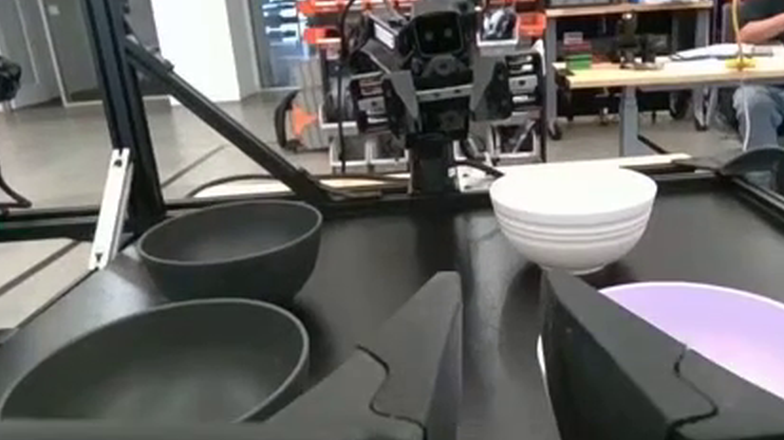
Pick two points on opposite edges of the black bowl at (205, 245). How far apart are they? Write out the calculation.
Real size ≈ 14.5 cm
Edges: (141, 252), (317, 252)
Size in the image = 317 - 141 = 176 px
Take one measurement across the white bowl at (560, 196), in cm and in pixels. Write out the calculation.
Real size ≈ 14.1 cm
Edges: (492, 195), (653, 195)
Size in the image = 653 - 492 = 161 px
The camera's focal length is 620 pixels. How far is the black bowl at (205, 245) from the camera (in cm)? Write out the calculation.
Distance from the camera = focal length · real size / size in the image = 620 · 14.5 / 176 = 51.1 cm
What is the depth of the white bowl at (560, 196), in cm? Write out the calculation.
Distance from the camera = focal length · real size / size in the image = 620 · 14.1 / 161 = 54.3 cm
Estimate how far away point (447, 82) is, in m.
0.58
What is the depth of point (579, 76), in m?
2.33
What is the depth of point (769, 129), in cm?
285.7
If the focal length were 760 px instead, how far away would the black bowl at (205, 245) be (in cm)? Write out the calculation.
Distance from the camera = focal length · real size / size in the image = 760 · 14.5 / 176 = 62.6 cm
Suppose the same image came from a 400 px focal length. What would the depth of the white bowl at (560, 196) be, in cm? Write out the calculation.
Distance from the camera = focal length · real size / size in the image = 400 · 14.1 / 161 = 35.0 cm
